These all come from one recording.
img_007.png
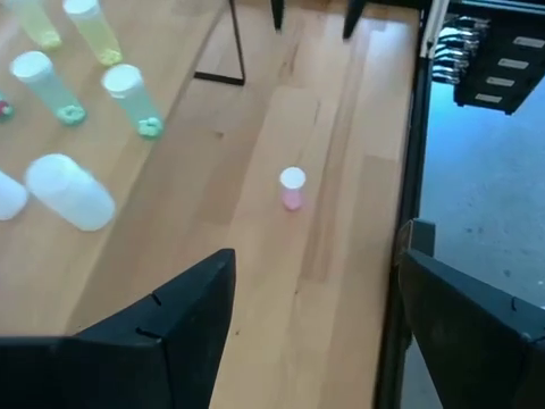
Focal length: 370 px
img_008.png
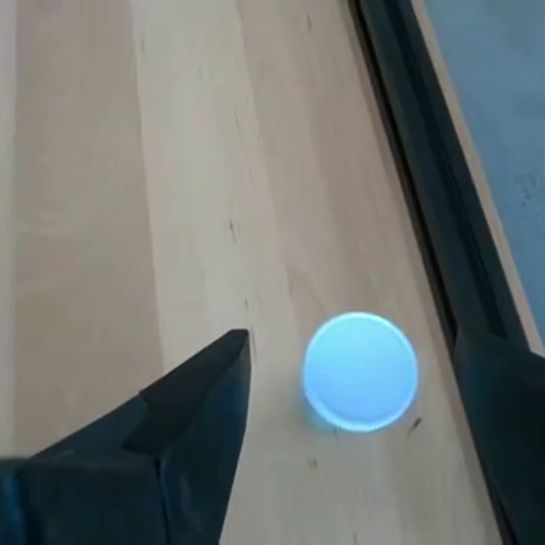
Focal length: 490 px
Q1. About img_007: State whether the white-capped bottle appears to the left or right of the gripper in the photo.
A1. Left

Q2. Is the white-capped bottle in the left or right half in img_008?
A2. Right

